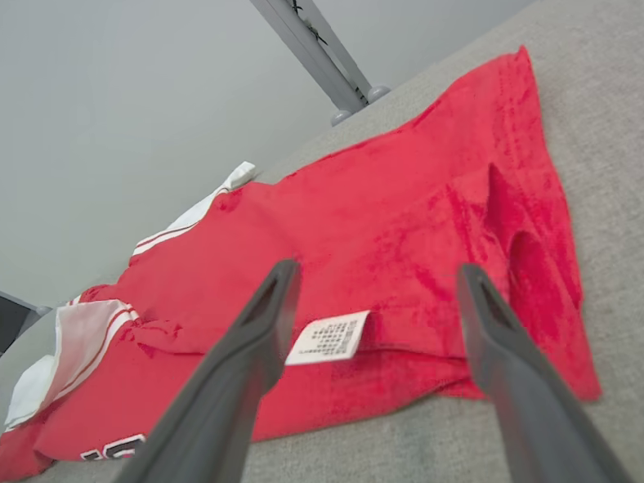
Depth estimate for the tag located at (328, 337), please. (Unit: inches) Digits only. 5.9
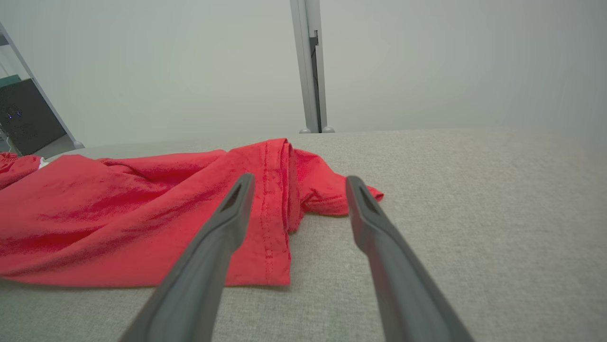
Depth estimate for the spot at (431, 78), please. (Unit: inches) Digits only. 22.6
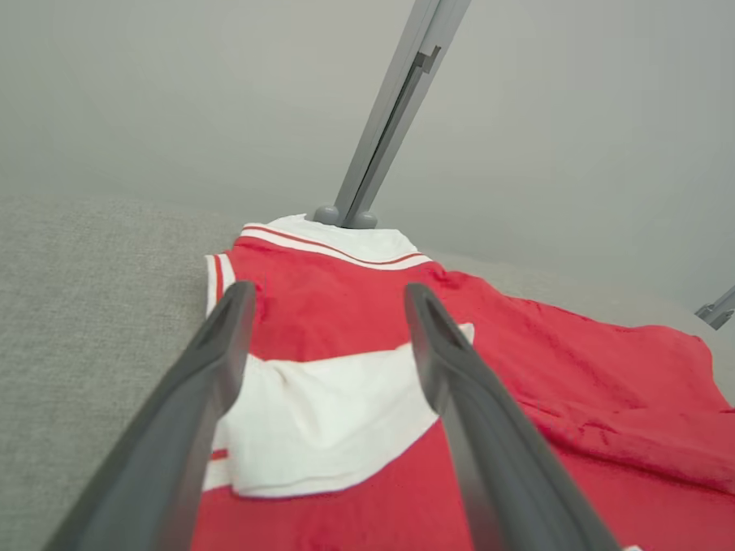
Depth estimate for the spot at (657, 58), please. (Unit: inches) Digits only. 23.2
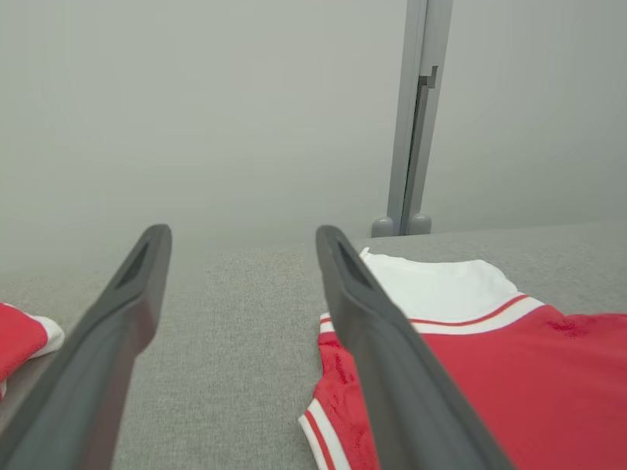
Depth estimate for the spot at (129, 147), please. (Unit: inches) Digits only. 23.3
